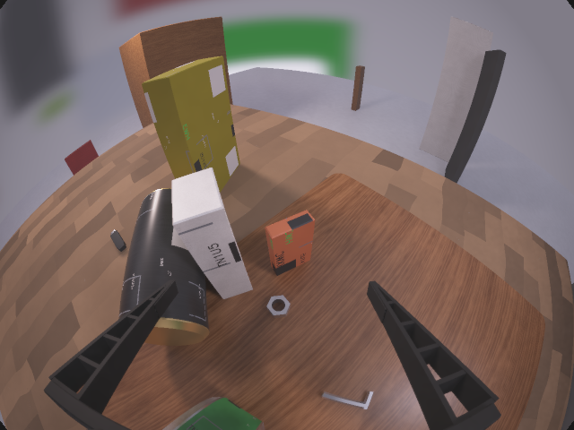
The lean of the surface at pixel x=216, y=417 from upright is 29 deg.
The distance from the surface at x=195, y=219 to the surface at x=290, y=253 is 8.8 cm.
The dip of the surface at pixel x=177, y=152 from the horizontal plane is 90 deg.
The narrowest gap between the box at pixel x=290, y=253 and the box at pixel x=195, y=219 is 2.3 cm.
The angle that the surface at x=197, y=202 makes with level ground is 0 deg.
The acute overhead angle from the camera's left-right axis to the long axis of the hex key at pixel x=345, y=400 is 24 deg.
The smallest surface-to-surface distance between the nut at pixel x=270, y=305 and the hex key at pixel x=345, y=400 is 6.7 cm.
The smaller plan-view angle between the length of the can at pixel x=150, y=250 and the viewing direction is 12 deg.
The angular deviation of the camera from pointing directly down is 42 deg.
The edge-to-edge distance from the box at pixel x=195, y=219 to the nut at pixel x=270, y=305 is 1.9 cm.
